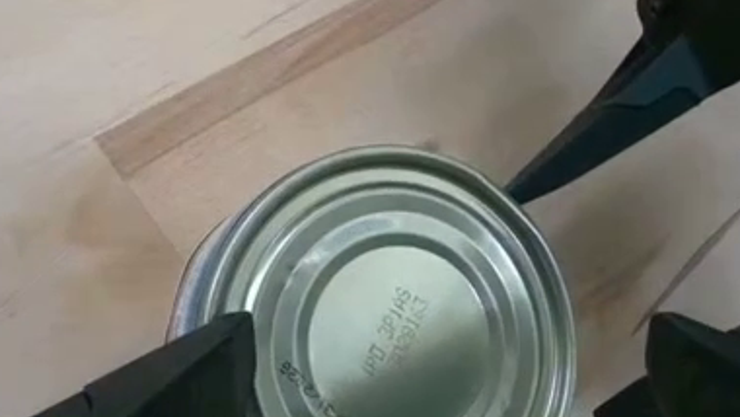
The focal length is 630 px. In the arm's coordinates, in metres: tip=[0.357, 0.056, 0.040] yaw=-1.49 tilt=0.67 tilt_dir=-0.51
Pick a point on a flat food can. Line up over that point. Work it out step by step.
Flat food can: at (392, 338)
Spot straight below the gripper: (416, 338)
Offset right in the image ≈ -0.005 m
Offset up in the image ≈ -0.001 m
Image right, in the arm's axes = (cos(yaw), sin(yaw)) = (cos(-1.49), sin(-1.49)) = (0.081, -0.997)
Image up, in the arm's axes = (-sin(yaw), cos(yaw)) = (0.997, 0.081)
Move = offset right × image right + offset up × image up = -0.005 × (0.081, -0.997) + (-0.001) × (0.997, 0.081) = (-0.001, 0.005) m
New position = tip + move = (0.357, 0.056) + (-0.001, 0.005) = (0.356, 0.061) m
Distance to move = √((-0.001)² + 0.005²) = 0.005 m
Lined up to begin with (within 0.02 m)? 0.005 < 0.02, so yes
